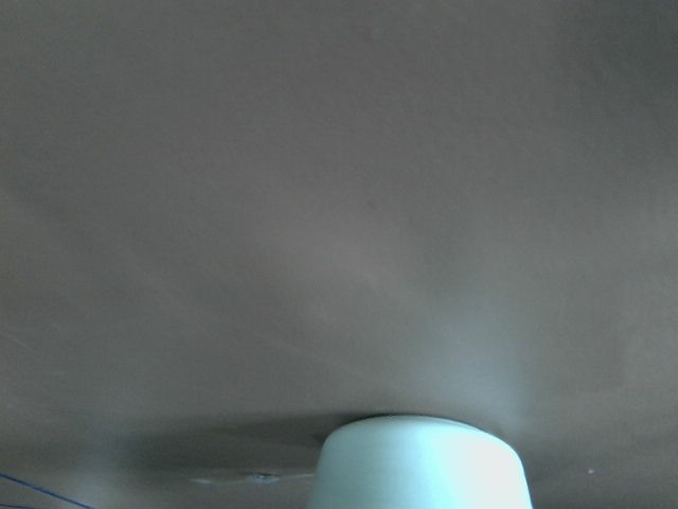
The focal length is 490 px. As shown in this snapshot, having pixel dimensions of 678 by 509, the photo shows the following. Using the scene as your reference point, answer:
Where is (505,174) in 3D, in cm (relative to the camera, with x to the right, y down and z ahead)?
(2.1, -1.1, 6.3)

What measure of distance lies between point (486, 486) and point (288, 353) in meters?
0.058

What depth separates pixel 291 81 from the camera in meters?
0.056

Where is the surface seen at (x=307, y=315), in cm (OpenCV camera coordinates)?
(-0.6, 1.1, 9.7)

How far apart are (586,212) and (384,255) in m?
0.030

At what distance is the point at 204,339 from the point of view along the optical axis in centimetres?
11.1

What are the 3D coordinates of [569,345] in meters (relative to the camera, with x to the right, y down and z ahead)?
(0.044, 0.017, 0.094)

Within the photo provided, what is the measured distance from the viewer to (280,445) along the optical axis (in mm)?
171

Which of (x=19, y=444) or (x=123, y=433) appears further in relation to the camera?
(x=19, y=444)

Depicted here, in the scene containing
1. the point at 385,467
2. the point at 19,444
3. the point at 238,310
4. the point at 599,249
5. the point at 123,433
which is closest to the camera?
the point at 599,249

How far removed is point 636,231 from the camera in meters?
0.068

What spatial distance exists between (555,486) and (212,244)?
0.155m

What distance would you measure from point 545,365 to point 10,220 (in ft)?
0.341

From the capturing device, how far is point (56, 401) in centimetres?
16.1

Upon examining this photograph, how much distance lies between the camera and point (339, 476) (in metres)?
0.124

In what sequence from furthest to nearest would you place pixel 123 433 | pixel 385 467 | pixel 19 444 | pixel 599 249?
1. pixel 19 444
2. pixel 123 433
3. pixel 385 467
4. pixel 599 249

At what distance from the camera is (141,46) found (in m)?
0.054

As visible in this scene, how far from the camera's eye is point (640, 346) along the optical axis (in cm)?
9.2

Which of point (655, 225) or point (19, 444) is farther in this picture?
point (19, 444)

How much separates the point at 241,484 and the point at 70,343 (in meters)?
0.139

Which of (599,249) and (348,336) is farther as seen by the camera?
(348,336)

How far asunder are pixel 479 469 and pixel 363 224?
0.080 meters

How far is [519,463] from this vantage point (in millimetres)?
137
